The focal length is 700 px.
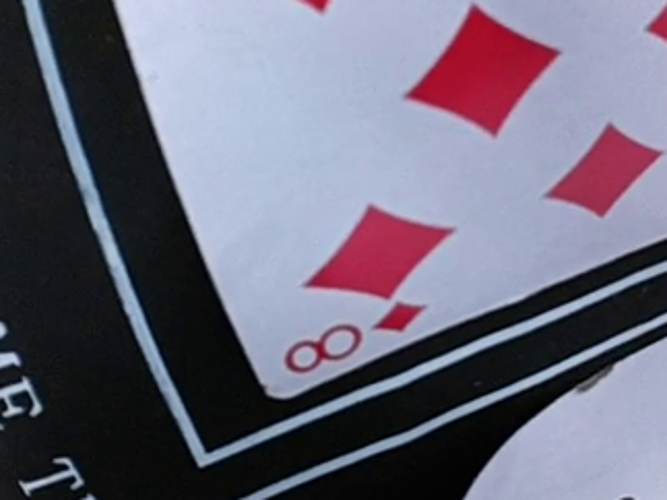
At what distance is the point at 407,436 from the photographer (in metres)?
0.081

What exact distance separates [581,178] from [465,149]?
0.049 feet

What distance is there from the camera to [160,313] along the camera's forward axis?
0.227 feet

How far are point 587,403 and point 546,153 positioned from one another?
0.037m

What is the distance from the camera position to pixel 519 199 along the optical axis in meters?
0.071

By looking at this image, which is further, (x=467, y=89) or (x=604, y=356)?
(x=604, y=356)

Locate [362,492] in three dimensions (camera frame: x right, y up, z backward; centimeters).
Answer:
(0.3, -2.9, -8.2)

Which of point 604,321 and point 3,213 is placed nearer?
point 3,213

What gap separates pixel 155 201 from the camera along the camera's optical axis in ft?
0.214

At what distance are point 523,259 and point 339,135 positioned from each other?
26mm

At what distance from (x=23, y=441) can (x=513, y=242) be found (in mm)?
57

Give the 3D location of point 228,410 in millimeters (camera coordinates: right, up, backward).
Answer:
(-12, -17, -74)

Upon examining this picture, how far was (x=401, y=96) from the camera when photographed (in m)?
0.063

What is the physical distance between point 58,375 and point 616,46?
0.066 m

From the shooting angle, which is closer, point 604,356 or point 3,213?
point 3,213

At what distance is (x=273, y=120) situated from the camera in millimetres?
61

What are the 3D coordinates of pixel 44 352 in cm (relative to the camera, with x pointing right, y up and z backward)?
(-3.0, -1.0, -6.7)

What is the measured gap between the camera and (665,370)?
8.9 cm

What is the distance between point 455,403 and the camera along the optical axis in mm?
82

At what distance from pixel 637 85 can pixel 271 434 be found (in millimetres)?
55

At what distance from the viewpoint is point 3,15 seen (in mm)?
57
